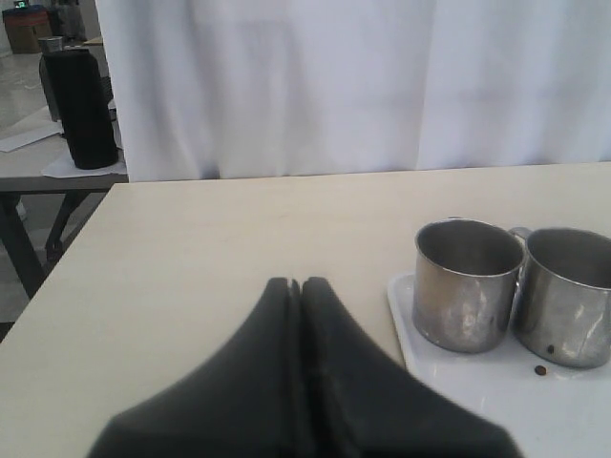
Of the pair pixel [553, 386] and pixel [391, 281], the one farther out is pixel [391, 281].
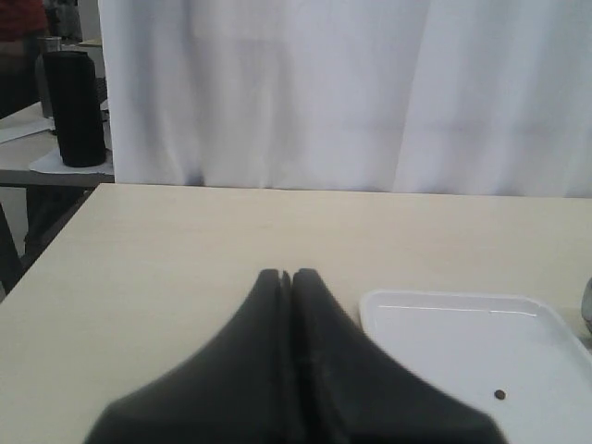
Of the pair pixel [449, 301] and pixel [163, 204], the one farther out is pixel [163, 204].
